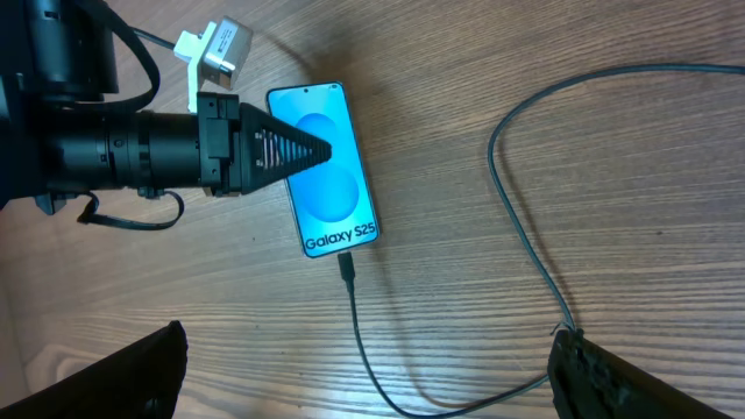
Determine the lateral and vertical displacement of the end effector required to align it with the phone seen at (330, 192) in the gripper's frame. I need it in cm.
It's 3.6 cm to the left and 5.5 cm down.
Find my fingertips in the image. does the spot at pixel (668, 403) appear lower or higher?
In the image, the spot at pixel (668, 403) appears lower than the fingertips.
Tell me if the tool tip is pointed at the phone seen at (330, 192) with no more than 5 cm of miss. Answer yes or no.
no
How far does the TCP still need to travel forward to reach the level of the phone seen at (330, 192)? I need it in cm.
23.9 cm from the fingertips.
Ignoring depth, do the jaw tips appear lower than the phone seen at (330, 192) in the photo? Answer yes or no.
Yes.
